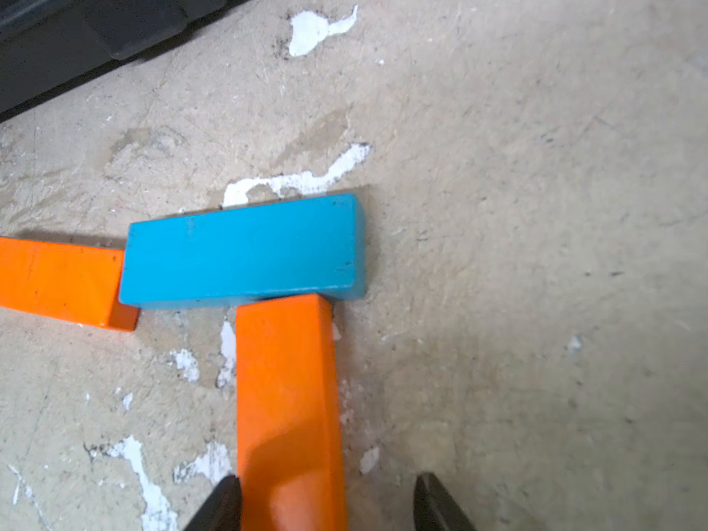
Operator: How far ahead of your fingertips is the orange bar at (289, 390), counting only the way the gripper faces, in inches?
Robot: Measured along the approach axis, the fingertips are short of the orange bar at (289, 390) by 0.6 inches.
Operator: How far do the arm's fingertips sit from the blue bar at (244, 253), in inches?
Robot: The straight-line distance between the gripper tips and the blue bar at (244, 253) is 2.9 inches.
Operator: How far do the fingertips need to slide left or right to match up with the orange bar at (289, 390), in inches?
Robot: Laterally, the orange bar at (289, 390) lies away from the gripper tips by 0.4 inches to the left.
